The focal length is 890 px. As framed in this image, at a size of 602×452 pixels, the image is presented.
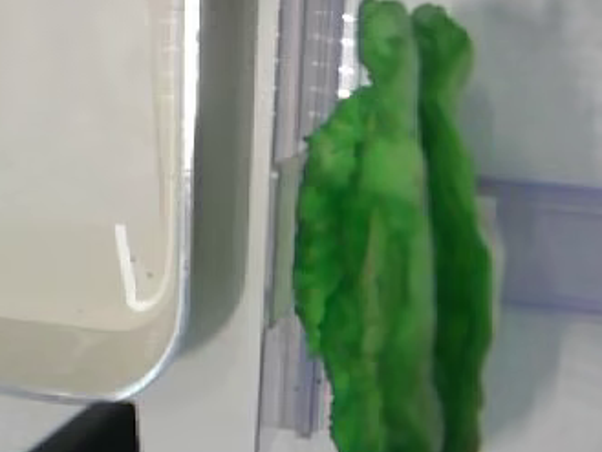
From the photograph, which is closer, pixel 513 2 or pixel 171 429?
pixel 513 2

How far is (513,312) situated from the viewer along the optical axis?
22.9 cm

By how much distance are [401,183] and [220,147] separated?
0.417ft

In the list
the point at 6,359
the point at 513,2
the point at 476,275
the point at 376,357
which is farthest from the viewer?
the point at 6,359

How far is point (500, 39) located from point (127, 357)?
0.410 feet

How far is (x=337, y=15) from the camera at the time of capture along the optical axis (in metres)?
0.22

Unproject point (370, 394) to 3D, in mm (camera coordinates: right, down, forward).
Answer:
(9, 21, 110)

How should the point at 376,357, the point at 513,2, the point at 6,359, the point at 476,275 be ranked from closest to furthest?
the point at 376,357 → the point at 476,275 → the point at 513,2 → the point at 6,359

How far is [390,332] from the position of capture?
10.7 centimetres

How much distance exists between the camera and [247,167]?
23.4 centimetres

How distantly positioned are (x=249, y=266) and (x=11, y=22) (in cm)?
8.5

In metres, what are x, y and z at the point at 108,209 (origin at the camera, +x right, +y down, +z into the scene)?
(-0.050, -0.004, 0.243)

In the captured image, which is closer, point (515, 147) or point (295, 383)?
point (515, 147)

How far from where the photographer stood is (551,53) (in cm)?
21.3

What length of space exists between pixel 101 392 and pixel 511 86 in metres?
0.13

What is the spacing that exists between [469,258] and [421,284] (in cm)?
3.1

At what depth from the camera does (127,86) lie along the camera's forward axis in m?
0.23

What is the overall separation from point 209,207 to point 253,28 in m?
0.05

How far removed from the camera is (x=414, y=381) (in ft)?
0.35

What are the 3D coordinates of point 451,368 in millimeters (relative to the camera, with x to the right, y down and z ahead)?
(22, 21, 131)

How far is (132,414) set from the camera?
4.67 inches

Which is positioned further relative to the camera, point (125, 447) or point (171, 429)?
point (171, 429)

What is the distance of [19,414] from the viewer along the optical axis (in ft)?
0.88
